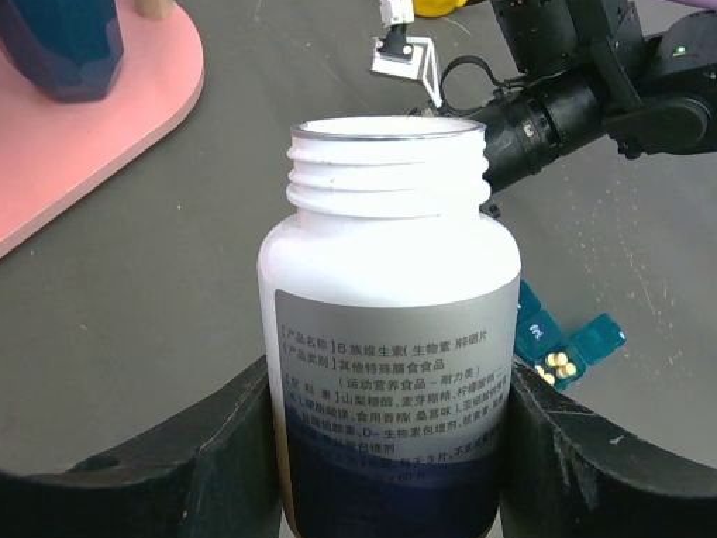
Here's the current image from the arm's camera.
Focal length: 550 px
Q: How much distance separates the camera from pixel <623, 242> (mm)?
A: 490 millimetres
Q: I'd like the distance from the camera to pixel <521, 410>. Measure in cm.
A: 10.4 centimetres
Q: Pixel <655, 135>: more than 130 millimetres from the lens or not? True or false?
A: true
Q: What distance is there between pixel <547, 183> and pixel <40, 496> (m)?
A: 0.509 metres
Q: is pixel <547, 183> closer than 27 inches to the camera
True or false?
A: true
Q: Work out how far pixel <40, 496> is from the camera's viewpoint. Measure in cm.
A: 4.5 centimetres
